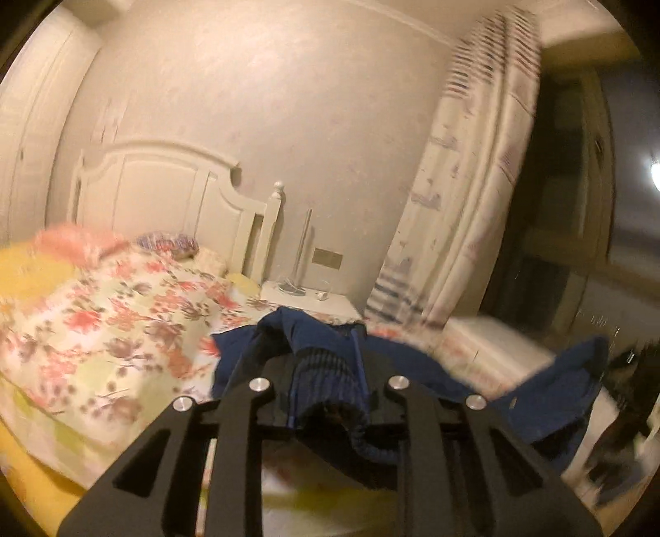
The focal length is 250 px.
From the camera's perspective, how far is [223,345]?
1.510ft

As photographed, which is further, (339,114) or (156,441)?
(339,114)

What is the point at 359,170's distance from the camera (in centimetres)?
142.5

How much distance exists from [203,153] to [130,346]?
1212 mm

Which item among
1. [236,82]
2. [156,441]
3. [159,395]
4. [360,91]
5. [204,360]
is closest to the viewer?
[156,441]

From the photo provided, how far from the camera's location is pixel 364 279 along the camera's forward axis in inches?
63.34

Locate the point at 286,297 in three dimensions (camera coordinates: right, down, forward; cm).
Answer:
(-21.9, 13.0, 129.0)

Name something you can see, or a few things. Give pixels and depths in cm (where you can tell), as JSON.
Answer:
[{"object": "blue jacket", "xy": [549, 397]}, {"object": "white headboard", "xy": [165, 190], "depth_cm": 119.0}, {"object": "floral bedspread", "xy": [103, 322]}]

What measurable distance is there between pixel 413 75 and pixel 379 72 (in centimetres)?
25.2

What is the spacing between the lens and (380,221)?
1530 millimetres

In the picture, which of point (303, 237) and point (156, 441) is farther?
point (303, 237)

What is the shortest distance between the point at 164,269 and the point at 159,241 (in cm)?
56.6

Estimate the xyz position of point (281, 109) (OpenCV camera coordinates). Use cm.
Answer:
(-27.5, -94.7, 124.6)

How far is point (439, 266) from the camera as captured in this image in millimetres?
1061

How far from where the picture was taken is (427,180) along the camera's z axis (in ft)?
4.055

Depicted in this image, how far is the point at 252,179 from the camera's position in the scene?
1324 mm

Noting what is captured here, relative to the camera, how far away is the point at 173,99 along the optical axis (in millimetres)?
1081

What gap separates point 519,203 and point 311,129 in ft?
4.097
